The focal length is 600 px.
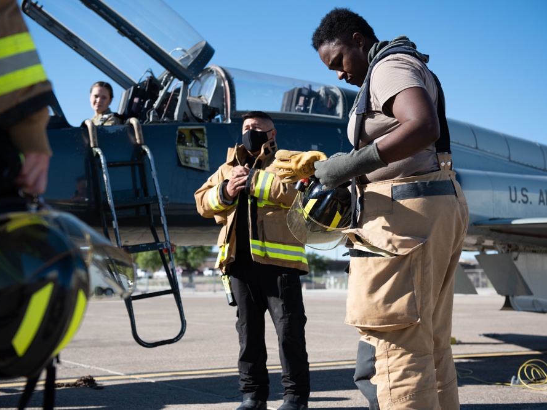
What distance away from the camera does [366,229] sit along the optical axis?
2374 millimetres

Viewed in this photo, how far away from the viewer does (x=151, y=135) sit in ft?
16.8

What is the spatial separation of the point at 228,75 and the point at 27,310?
194 inches

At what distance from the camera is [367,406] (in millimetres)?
3781

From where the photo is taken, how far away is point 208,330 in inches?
396

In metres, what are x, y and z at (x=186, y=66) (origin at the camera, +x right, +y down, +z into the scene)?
(-0.80, -1.28, 5.52)

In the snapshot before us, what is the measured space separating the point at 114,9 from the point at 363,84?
3501 mm

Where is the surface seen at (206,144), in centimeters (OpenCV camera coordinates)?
(-61, -54, 537)

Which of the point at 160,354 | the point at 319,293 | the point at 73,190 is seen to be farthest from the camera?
the point at 319,293

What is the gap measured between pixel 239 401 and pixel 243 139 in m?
1.74

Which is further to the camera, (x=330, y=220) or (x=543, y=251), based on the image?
(x=543, y=251)

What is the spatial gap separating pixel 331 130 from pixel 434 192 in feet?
12.5

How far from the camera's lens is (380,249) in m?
2.27

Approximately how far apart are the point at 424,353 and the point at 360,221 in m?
0.57

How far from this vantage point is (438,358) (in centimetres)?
241

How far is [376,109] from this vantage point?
2.40 meters

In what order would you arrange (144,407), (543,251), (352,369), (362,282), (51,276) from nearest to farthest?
(51,276) < (362,282) < (144,407) < (352,369) < (543,251)

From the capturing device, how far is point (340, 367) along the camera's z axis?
5.58 metres

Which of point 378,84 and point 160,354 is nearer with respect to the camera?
point 378,84

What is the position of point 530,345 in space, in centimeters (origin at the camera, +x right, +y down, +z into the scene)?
(342, 188, 795)

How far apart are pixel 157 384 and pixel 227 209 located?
5.49ft

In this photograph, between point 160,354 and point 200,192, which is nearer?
point 200,192

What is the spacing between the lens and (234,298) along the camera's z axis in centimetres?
392
